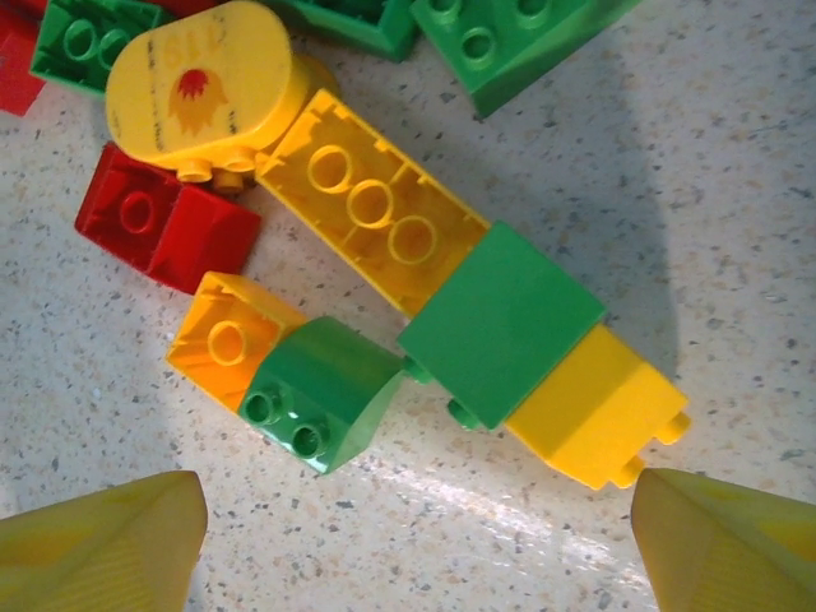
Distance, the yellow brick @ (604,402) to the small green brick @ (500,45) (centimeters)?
around 9.1 cm
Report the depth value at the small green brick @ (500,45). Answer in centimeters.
around 12.6 cm
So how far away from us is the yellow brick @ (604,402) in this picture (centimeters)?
around 10.8 cm
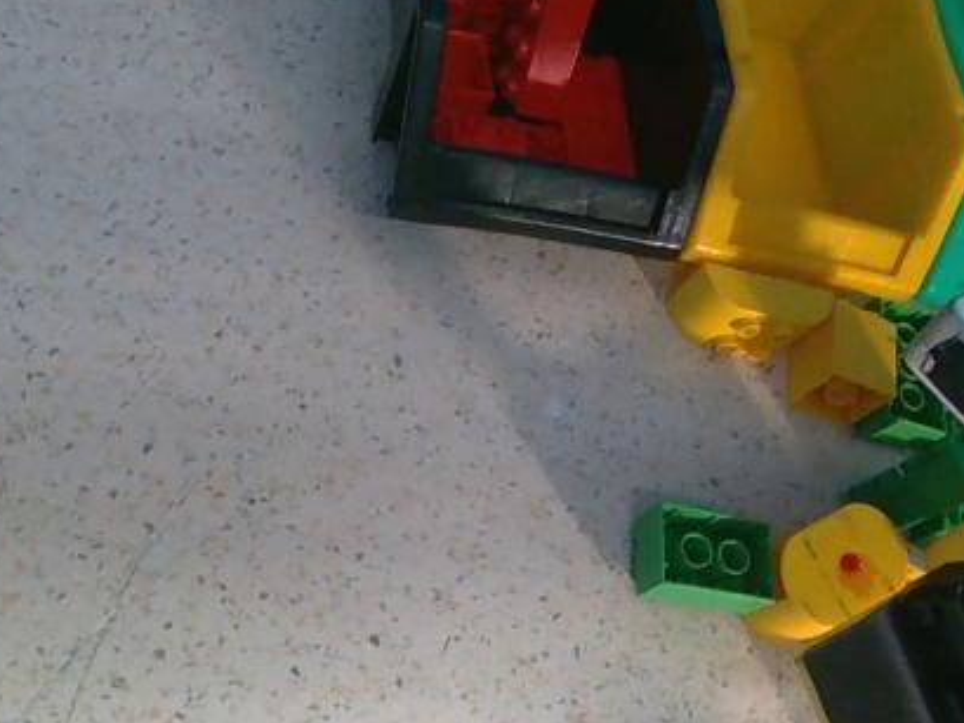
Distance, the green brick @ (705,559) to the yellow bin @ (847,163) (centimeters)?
around 23.4 cm
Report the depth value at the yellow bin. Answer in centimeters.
around 44.2 cm
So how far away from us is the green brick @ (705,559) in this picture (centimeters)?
around 33.3 cm
